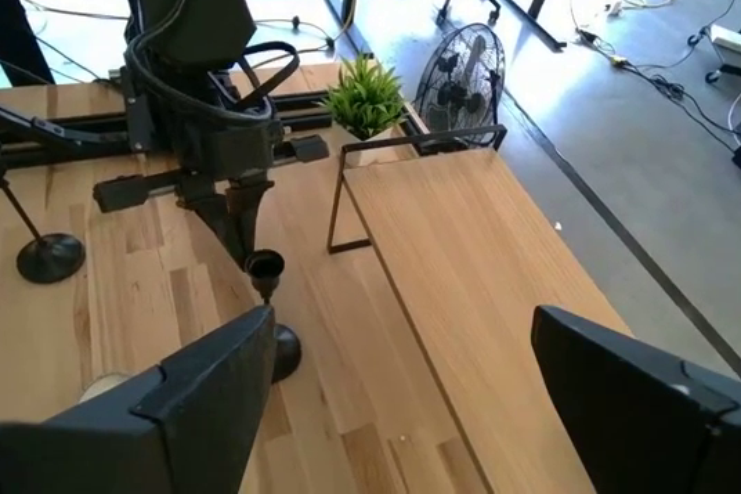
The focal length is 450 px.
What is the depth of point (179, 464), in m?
0.063
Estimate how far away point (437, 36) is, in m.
2.762
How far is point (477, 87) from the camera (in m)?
1.833
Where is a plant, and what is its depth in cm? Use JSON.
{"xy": [364, 104], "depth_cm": 60.7}
